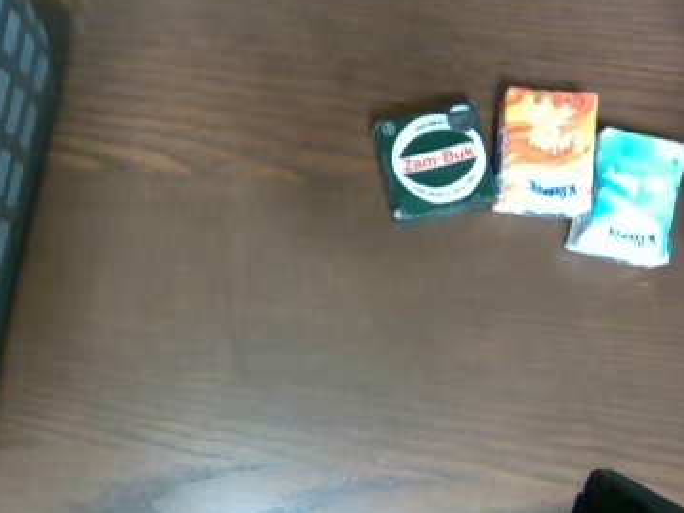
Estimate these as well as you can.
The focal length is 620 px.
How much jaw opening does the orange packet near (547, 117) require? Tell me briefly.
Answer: 0.054m
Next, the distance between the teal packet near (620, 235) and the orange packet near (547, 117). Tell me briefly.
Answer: About 0.081m apart.
